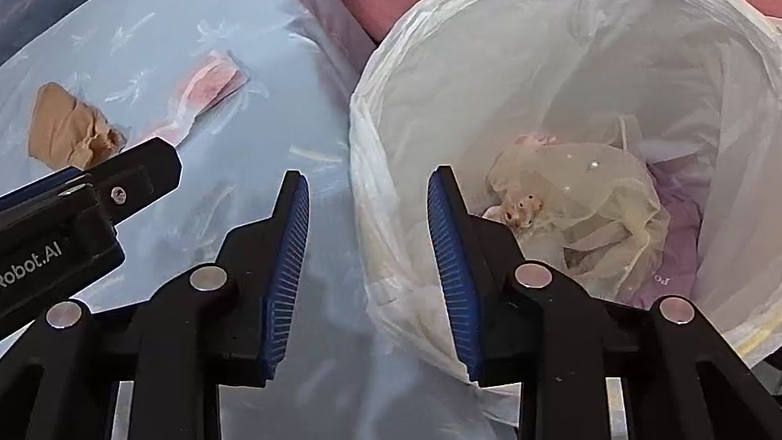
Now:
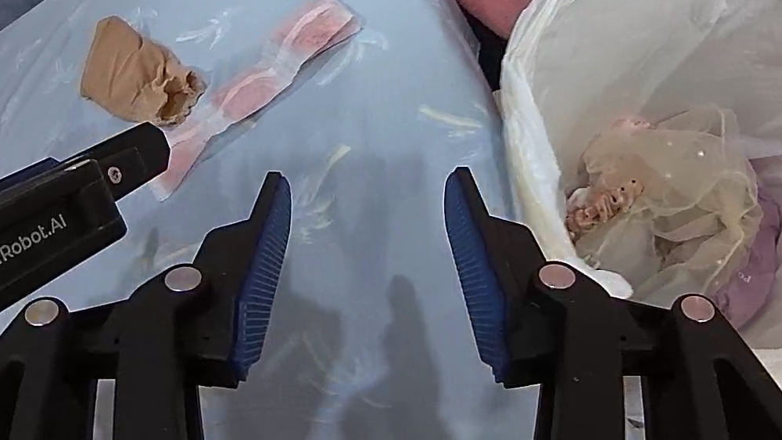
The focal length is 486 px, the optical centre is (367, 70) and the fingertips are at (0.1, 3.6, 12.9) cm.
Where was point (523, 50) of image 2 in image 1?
[369, 90]
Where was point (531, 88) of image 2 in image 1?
[377, 124]
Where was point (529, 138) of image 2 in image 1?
[368, 170]
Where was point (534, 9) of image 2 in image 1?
[384, 49]
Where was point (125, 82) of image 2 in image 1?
[61, 142]
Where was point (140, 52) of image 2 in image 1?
[73, 114]
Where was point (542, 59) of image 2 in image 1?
[398, 94]
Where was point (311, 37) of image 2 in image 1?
[202, 92]
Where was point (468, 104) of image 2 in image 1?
[330, 141]
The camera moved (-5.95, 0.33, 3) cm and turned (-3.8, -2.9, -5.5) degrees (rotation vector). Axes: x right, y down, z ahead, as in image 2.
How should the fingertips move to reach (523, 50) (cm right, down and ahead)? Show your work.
In image 1: (369, 90)
Lens distortion: small
With the camera's turn undone = (369, 90) rotated by (3.8, 2.9, 5.5) degrees = (393, 59)
Parallax in x = 393 − 523 = -130 px
Pixels from centre = 393 − 367 = 26 px
Depth = (focal length × move right − pixels from centre × move ahead) / parallax = (486 × (-5.95) − 26 × 3) / (-130) = (-2891.7 − 78) / (-130) = -2969.7 / (-130) = 22.8 cm
Right of the camera ≈ 7.6 cm
Down from the camera ≈ -1.0 cm
Offset = (right, down, depth) − fingertips = (7.6, -1.0, 22.8) − (0.1, 3.6, 12.9) = (7.5, -4.6, 9.9) cm
Between the fingers? no
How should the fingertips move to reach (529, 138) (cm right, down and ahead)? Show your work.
In image 1: (368, 170)
Lens distortion: small
With the camera's turn undone = (368, 170) rotated by (3.8, 2.9, 5.5) degrees = (384, 138)
Parallax in x = 384 − 529 = -145 px
Pixels from centre = 384 − 367 = 17 px
Depth = (focal length × move right − pixels from centre × move ahead) / parallax = (486 × (-5.95) − 17 × 3) / (-145) = (-2891.7 − 51) / (-145) = -2942.7 / (-145) = 20.3 cm
Right of the camera ≈ 7.1 cm
Down from the camera ≈ 3.0 cm
Offset = (right, down, depth) − fingertips = (7.1, 3.0, 20.3) − (0.1, 3.6, 12.9) = (7.0, -0.6, 7.4) cm
Between the fingers? no
